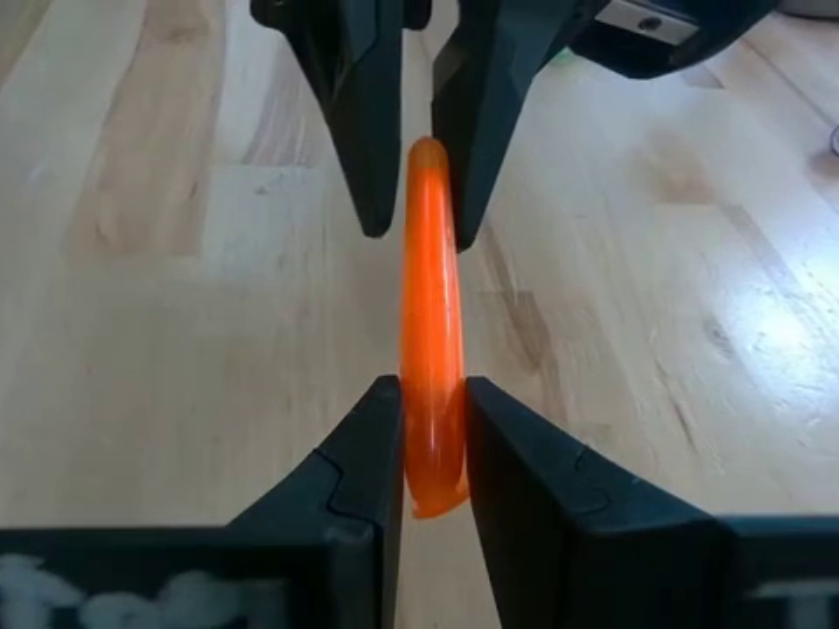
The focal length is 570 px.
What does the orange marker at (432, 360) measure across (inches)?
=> 0.5in.
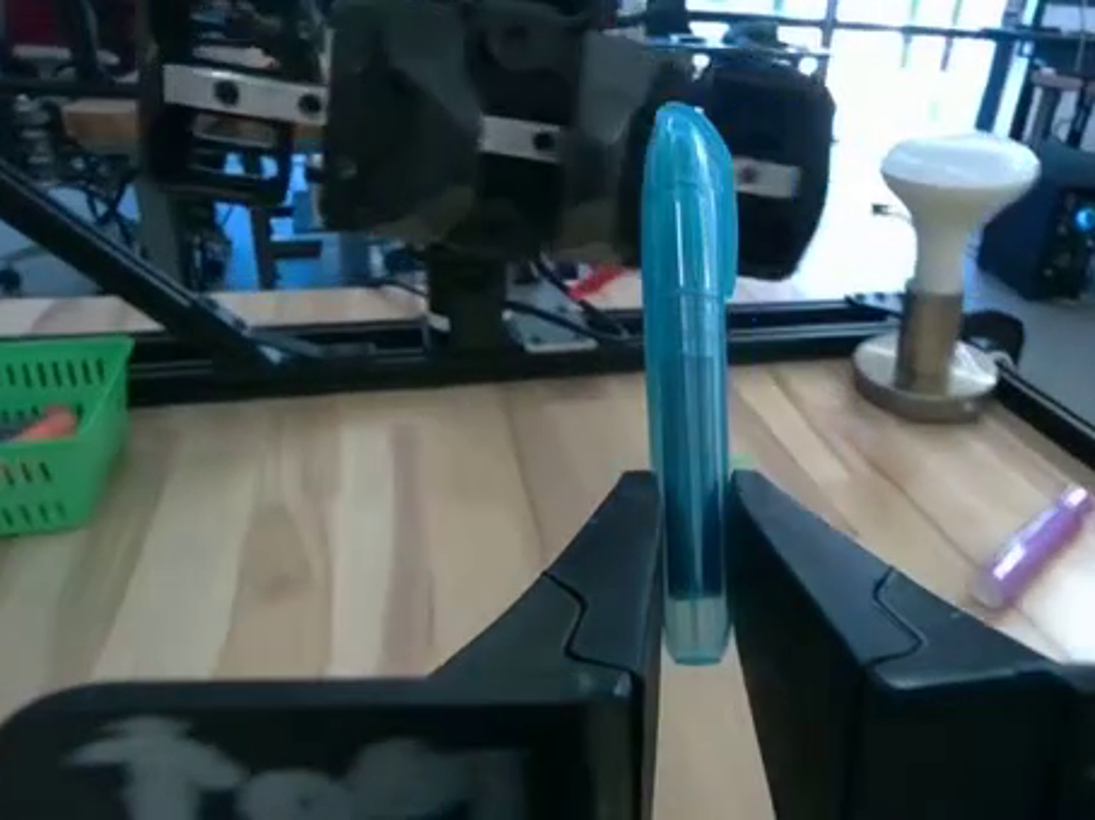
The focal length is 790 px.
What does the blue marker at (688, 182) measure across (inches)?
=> 0.4in.
